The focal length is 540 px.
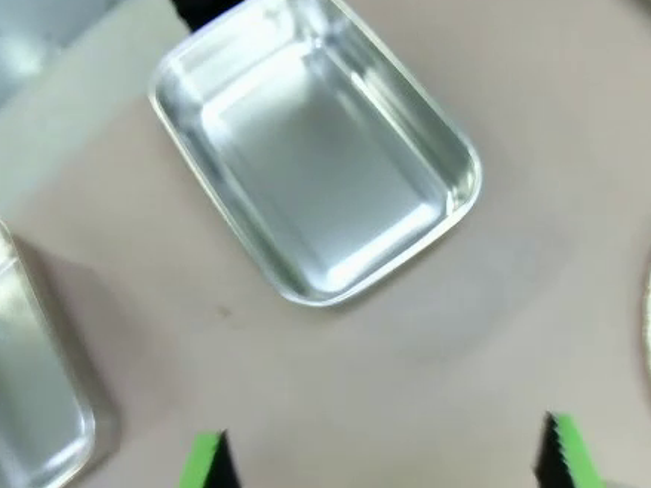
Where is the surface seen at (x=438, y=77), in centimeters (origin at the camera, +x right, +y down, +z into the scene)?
(7.5, -11.3, 34.7)

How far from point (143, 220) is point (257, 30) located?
5.75 inches

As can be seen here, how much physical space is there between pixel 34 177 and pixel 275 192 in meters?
1.432

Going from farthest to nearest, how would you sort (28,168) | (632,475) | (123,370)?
1. (28,168)
2. (123,370)
3. (632,475)

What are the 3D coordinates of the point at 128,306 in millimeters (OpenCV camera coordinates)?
(-131, 39, 338)

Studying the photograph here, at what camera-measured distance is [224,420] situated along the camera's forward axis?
0.313 m

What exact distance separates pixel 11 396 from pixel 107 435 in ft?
0.328

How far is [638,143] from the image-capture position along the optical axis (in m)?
0.318

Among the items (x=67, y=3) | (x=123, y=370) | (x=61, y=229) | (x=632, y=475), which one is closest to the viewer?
(x=632, y=475)

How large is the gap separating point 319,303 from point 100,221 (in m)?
0.184

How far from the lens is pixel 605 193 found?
0.314 metres

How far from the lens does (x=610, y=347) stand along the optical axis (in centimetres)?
29.2

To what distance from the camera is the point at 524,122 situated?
0.332m

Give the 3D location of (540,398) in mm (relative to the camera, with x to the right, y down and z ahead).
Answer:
(127, 90, 291)

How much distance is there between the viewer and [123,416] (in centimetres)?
32.2

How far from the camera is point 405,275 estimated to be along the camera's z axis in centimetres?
31.9

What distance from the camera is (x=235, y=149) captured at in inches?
13.68

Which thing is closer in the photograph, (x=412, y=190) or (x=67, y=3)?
(x=412, y=190)

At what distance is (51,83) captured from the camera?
1547 mm

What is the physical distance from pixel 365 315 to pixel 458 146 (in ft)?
0.369

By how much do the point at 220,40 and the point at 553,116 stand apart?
8.70 inches

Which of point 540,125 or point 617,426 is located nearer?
point 617,426

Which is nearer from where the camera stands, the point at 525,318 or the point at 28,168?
the point at 525,318
